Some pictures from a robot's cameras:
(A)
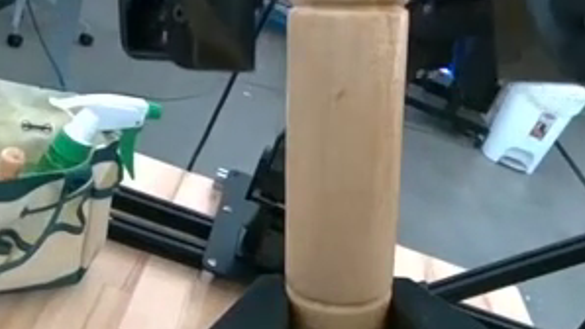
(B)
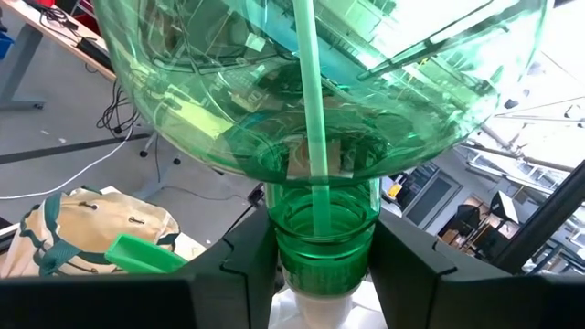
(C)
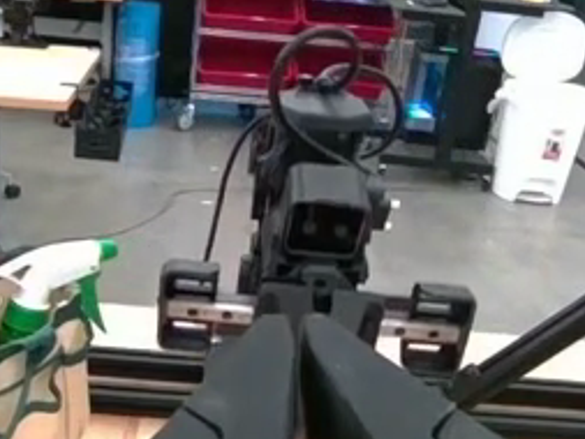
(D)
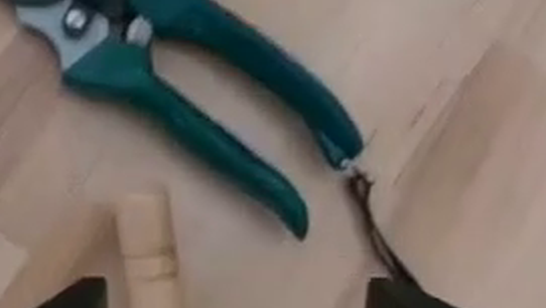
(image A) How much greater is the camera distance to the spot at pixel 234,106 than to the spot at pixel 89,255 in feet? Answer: It's 8.9 feet deeper.
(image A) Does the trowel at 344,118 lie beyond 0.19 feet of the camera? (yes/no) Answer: Yes.
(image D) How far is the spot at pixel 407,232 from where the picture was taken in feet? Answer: 0.8 feet from the camera.
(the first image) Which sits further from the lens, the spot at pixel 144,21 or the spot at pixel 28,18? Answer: I think the spot at pixel 28,18.
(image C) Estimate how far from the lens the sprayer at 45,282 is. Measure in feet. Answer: 1.7 feet, roughly.
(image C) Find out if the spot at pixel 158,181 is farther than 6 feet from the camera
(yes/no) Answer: Yes.
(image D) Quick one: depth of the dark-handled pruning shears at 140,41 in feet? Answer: The dark-handled pruning shears at 140,41 sits about 0.7 feet away.
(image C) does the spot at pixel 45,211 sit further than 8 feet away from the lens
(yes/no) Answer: Yes.
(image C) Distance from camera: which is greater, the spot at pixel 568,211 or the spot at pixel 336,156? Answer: The spot at pixel 568,211, I'd say.
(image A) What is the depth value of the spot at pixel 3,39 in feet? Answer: 9.4 feet.
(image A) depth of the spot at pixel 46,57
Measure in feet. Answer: Its depth is about 9.5 feet.
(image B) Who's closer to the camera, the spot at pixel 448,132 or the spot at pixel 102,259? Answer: Should be the spot at pixel 448,132.
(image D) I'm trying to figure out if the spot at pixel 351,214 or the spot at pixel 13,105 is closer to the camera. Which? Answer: The spot at pixel 13,105, I think.
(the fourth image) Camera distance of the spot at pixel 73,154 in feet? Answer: Depth: 0.7 feet.
